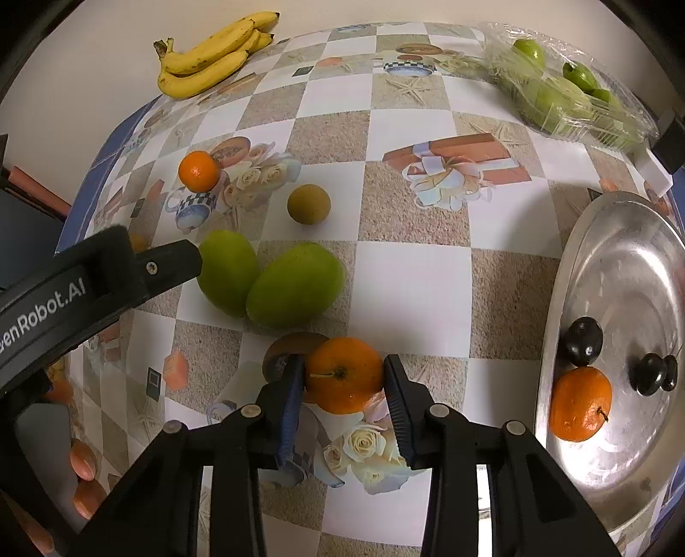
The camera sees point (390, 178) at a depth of 156 millimeters.
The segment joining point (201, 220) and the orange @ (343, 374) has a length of 170 millimeters.
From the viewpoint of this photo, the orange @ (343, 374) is 106 millimeters away.
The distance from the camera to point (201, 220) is 188 millimeters.
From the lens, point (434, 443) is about 66 millimeters away.
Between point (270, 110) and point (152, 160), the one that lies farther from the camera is point (152, 160).
